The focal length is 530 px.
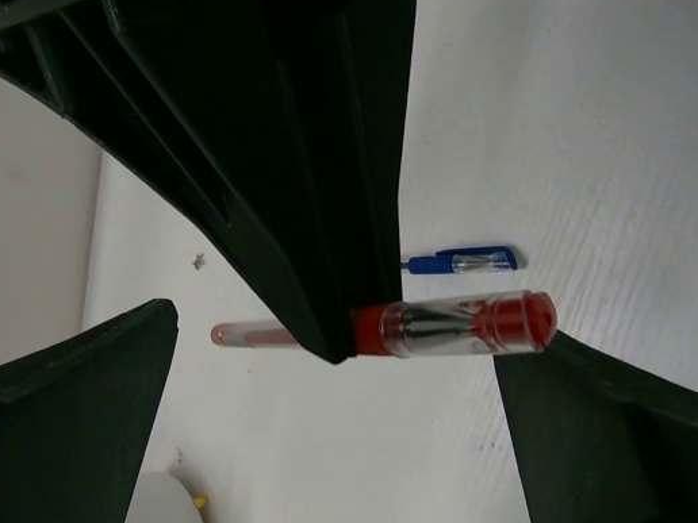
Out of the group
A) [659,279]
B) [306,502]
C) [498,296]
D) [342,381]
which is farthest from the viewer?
[306,502]

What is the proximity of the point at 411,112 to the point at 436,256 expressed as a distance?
0.086 meters

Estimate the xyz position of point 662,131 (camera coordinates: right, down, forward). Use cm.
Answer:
(13.1, -5.4, 21.8)

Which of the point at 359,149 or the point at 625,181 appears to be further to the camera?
the point at 625,181

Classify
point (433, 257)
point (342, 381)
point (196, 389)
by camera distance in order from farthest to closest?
1. point (196, 389)
2. point (342, 381)
3. point (433, 257)

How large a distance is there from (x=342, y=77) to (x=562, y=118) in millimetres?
184

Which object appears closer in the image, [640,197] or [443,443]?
[640,197]

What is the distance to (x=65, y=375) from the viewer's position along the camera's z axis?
94 mm

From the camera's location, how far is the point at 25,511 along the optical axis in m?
0.083

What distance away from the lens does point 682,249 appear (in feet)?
0.704

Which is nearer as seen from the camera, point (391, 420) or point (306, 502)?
point (391, 420)

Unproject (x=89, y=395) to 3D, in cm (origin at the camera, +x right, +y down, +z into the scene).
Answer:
(-5.0, 2.6, 10.2)

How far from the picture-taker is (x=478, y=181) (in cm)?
28.1

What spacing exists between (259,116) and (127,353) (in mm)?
67

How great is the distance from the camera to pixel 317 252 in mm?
99

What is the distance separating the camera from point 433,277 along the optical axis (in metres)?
0.303

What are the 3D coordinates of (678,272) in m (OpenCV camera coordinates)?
(0.136, 0.004, 0.216)

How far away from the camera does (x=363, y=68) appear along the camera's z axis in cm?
9.8

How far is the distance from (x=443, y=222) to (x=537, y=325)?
0.700ft

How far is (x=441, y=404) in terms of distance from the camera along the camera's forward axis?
0.302 metres

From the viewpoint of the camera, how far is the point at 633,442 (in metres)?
0.073

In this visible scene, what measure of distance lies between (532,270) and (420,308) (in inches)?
6.94

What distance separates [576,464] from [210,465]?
0.452m
